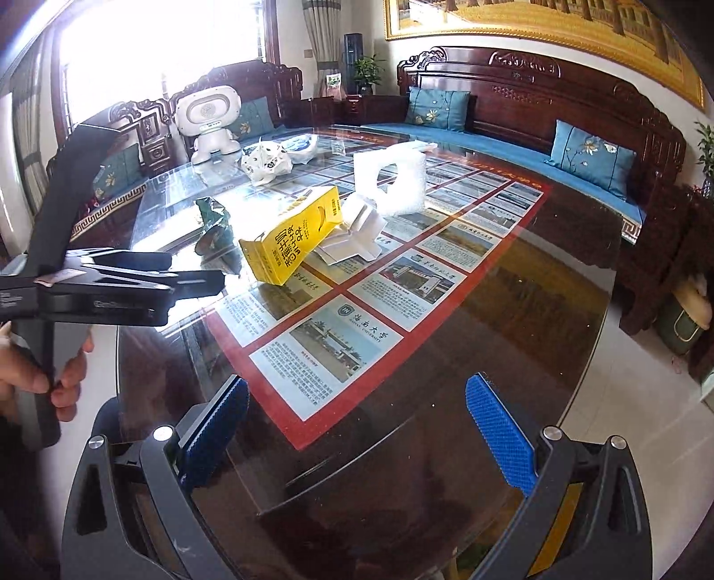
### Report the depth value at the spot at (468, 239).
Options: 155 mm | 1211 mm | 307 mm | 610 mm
307 mm

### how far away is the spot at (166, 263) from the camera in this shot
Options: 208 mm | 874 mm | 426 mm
208 mm

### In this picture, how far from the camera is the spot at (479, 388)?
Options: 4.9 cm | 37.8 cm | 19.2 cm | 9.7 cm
9.7 cm

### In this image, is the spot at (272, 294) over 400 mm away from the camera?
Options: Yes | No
No

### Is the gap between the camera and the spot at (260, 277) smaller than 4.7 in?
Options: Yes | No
No

